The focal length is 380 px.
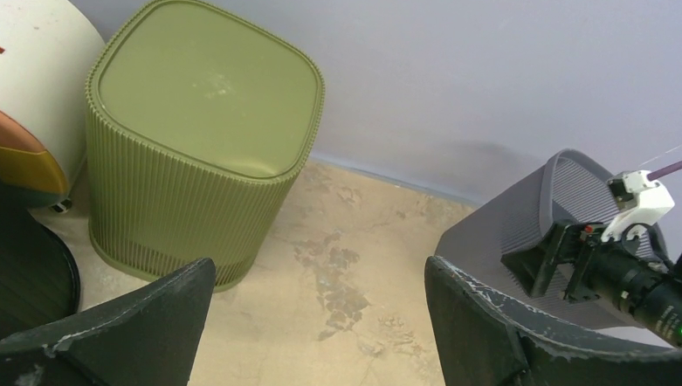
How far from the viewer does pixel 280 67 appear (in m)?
0.409

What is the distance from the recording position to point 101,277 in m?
0.506

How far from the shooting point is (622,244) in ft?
1.309

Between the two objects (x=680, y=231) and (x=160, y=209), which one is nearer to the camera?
(x=160, y=209)

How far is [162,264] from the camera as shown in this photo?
47.9 cm

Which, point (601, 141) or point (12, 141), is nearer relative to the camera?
point (12, 141)

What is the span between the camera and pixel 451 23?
0.517 m

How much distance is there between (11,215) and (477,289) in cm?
36.8

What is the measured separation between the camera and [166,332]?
0.099 meters

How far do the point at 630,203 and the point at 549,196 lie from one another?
0.459 ft

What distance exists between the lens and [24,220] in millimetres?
334

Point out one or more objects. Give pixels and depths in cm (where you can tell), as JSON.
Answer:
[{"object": "mesh bin", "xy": [523, 216]}, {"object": "green bin", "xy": [199, 111], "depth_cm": 33.9}]

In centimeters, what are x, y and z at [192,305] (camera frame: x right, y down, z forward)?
(-4.8, 3.6, 11.9)

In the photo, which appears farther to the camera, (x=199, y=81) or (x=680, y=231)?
(x=680, y=231)

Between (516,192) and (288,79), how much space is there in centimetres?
41.7

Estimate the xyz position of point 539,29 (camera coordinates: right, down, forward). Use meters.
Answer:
(0.275, -0.227, 0.525)

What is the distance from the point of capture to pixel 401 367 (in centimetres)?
63.4

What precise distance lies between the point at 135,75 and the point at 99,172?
103 millimetres
